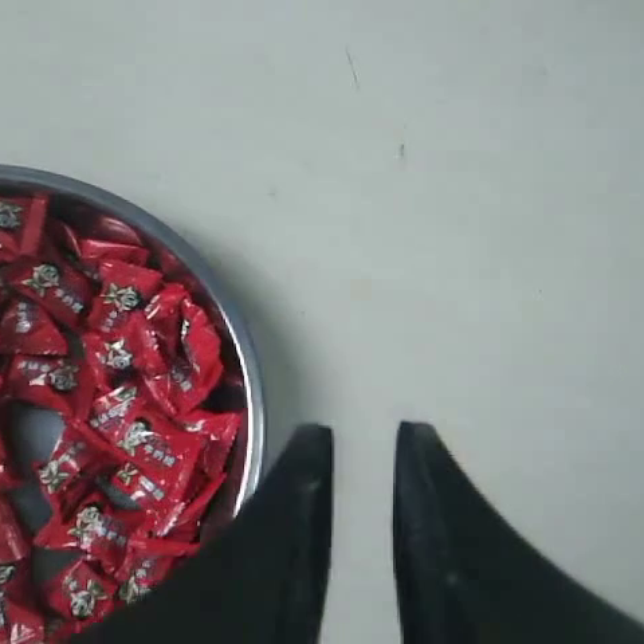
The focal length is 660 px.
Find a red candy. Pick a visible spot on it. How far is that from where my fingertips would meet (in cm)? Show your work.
Where the fingertips would meet: at (366, 469), depth: about 12.0 cm
Red candy: at (27, 328), depth: about 29.9 cm
Forward = object depth - fingertip depth = 29.9 - 12.0 = 17.9 cm
Right of the fingertips: about -15.3 cm
Down from the fingertips: about -1.7 cm
Straight-line distance = sqrt(forward^2 + right^2 + down^2) = sqrt(17.9^2 + (-15.3)^2 + (-1.7)^2) = 23.6 cm
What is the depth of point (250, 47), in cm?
38.6
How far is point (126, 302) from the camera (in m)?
0.310
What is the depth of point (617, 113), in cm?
45.6
